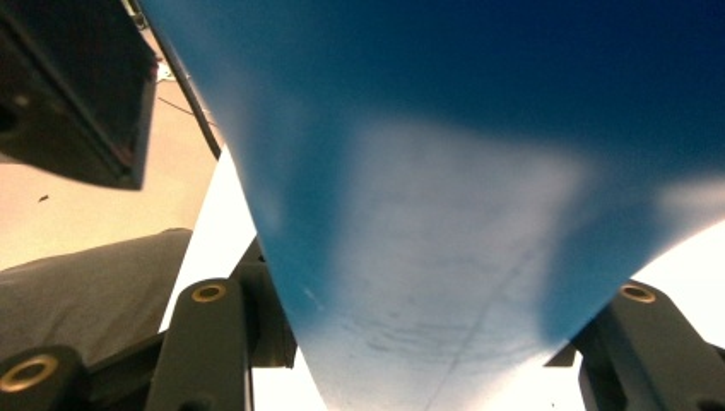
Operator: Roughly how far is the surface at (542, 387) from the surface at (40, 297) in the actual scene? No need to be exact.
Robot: 0.45 m
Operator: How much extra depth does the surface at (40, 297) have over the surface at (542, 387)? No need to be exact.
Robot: 0.08 m
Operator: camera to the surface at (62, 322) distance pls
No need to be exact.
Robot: 0.34 m
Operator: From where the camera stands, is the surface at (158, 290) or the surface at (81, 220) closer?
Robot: The surface at (158, 290)
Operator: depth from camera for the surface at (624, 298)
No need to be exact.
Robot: 0.07 m
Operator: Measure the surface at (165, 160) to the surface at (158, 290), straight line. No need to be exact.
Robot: 0.98 m
